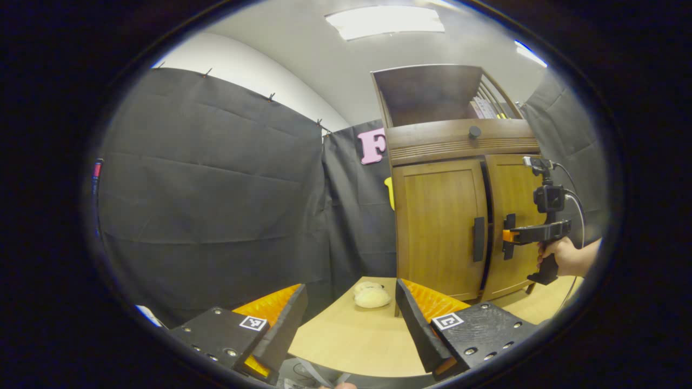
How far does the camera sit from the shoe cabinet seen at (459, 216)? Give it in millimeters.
534 millimeters
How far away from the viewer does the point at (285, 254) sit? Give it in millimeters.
1368 millimeters
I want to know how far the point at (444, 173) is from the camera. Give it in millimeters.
577 millimeters
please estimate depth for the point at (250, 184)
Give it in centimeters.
126.2 centimeters
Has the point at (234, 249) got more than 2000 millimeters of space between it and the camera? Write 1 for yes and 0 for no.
0
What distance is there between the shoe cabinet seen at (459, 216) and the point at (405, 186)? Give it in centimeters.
24.9 centimeters
